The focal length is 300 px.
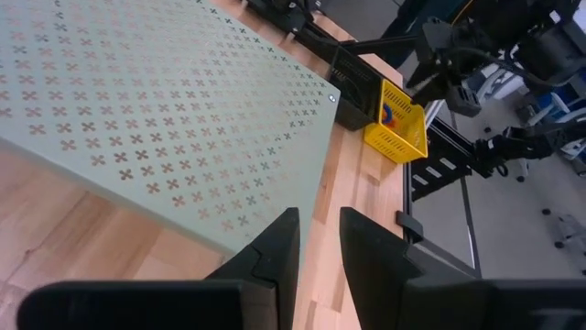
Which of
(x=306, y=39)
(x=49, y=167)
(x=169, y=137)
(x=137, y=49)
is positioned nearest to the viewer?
(x=49, y=167)

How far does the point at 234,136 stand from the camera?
220 mm

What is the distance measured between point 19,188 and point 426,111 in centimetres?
64.4

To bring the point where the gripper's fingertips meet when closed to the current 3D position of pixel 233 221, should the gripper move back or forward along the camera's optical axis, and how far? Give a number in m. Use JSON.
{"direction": "forward", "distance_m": 0.076}

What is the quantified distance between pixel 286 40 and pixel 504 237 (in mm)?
2739

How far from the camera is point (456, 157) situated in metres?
0.727

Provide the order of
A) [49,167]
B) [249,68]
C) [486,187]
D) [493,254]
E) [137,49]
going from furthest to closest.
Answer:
[486,187], [493,254], [249,68], [137,49], [49,167]

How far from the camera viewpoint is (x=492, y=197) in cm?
276.7

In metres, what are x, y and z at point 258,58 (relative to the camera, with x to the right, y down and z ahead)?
(-0.034, -0.105, 0.282)

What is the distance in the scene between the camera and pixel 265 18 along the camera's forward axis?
586mm

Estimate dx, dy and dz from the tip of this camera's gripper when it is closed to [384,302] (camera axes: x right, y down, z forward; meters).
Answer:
(0.010, 0.011, -0.043)

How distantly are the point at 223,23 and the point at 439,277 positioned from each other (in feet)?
0.960

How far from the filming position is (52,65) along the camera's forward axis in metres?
0.176

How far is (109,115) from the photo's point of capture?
0.588 feet

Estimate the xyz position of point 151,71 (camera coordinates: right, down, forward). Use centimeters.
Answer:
(-10.3, -6.9, 21.1)

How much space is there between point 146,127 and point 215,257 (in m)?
0.168

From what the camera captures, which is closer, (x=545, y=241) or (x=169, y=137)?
(x=169, y=137)

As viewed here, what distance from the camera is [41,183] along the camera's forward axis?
261mm

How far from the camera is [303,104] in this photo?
0.282 metres

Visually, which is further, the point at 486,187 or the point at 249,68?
the point at 486,187

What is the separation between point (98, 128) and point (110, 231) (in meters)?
0.138

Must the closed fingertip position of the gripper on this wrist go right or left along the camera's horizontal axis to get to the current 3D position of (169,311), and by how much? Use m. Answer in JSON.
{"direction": "left", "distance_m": 0.025}

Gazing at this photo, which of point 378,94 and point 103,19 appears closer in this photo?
point 103,19

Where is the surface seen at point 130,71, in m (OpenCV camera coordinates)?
(-0.113, -0.066, 0.202)

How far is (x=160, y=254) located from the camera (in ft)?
0.925

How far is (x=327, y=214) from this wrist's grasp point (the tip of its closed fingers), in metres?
0.312

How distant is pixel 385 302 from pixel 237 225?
13.3 centimetres
